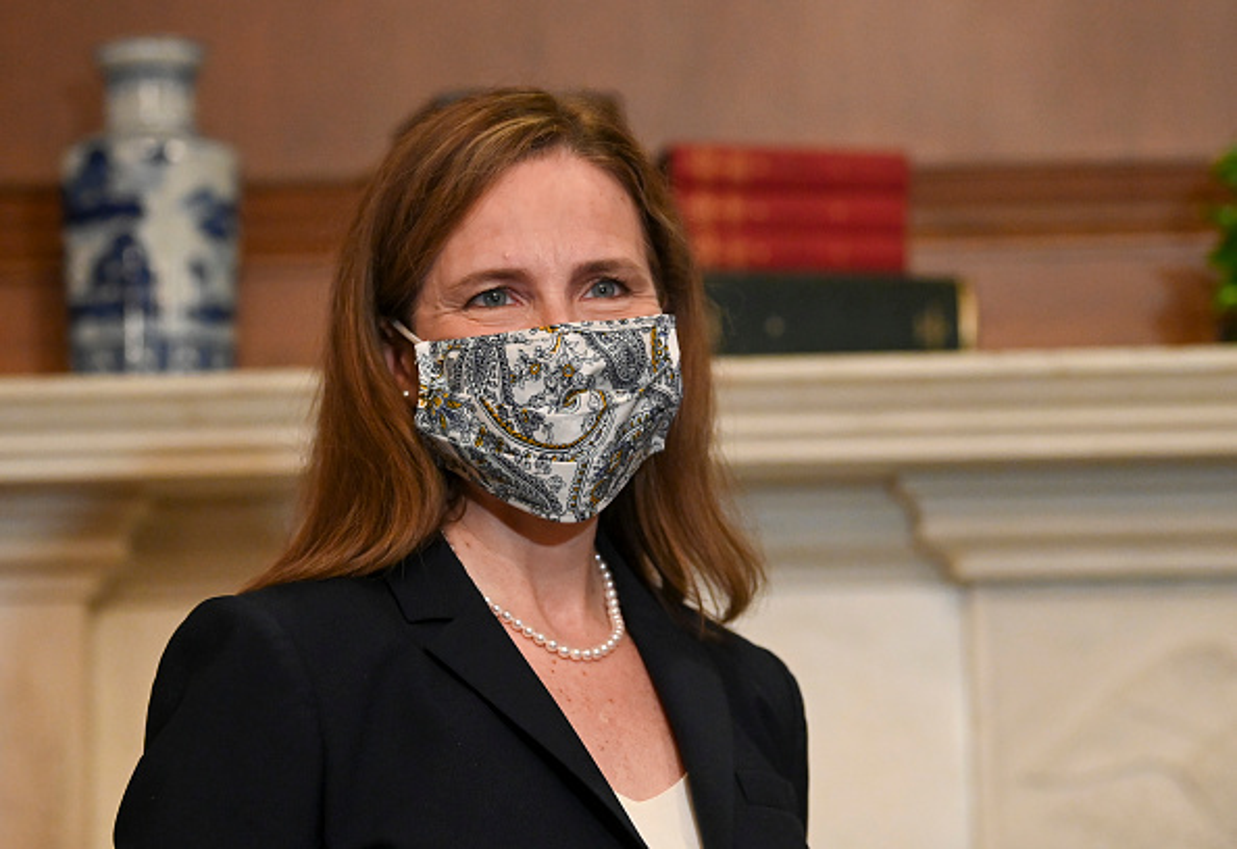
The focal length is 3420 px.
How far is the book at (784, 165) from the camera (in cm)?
486.7
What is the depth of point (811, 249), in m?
4.852
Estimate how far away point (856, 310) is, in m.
4.738
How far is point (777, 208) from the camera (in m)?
4.859
